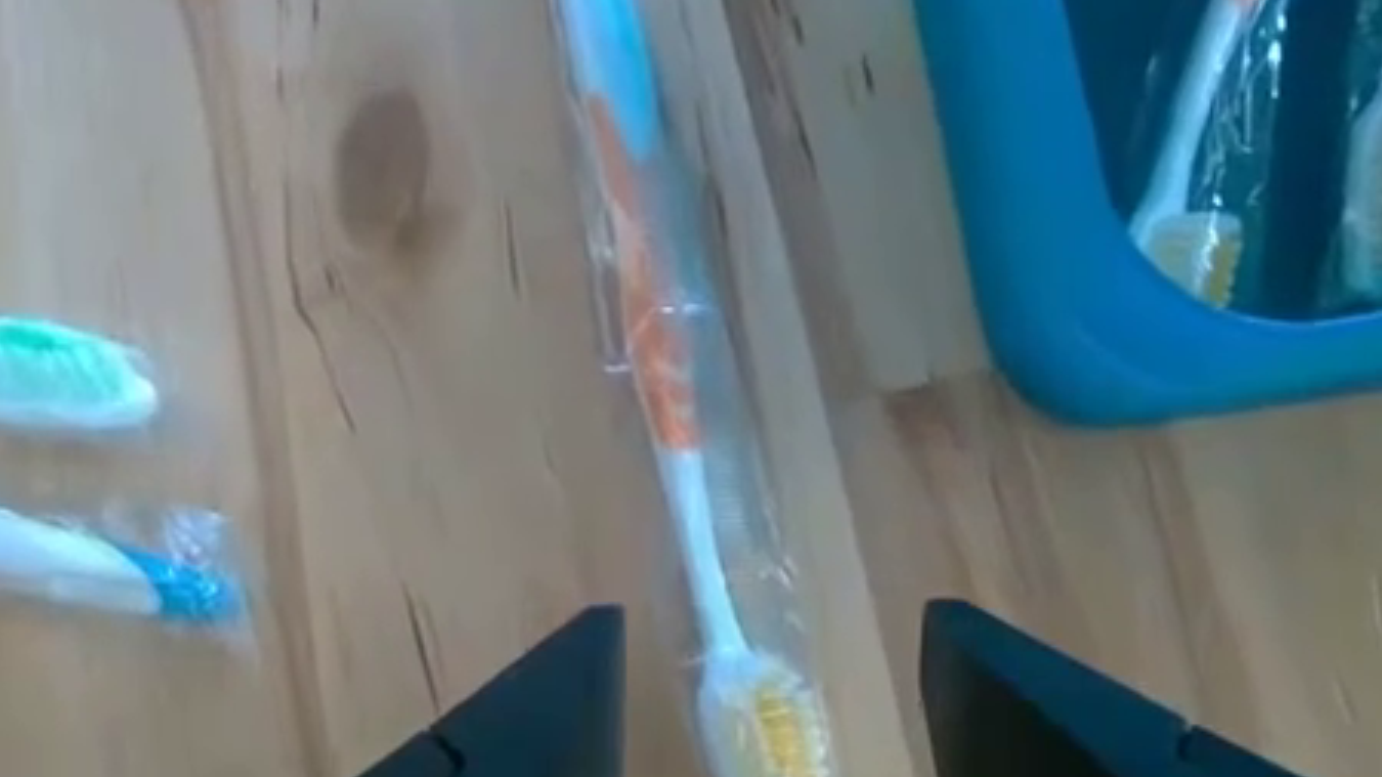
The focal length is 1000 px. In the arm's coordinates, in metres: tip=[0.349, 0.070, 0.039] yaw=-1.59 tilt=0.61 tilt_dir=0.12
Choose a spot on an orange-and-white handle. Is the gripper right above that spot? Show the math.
Orange-and-white handle: at (683, 468)
Going straight down, the gripper lands at: (794, 654)
Gap right in the picture ≈ -0.017 m
Gap up in the picture ≈ 0.029 m
Picture right, in the arm's axes = (cos(yaw), sin(yaw)) = (cos(-1.59), sin(-1.59)) = (-0.019, -1.000)
Picture up, in the arm's axes = (-sin(yaw), cos(yaw)) = (1.000, -0.019)
Move = gap right · picture right + gap up · picture up = -0.017 · (-0.019, -1.000) + 0.029 · (1.000, -0.019) = (0.029, 0.016) m
Goal = tip + move = (0.349, 0.070) + (0.029, 0.016) = (0.378, 0.086) m
Length of the move = √(0.029² + 0.016²) = 0.033 m
Lined up (within 0.02 m)? 0.033 ≥ 0.02, so no
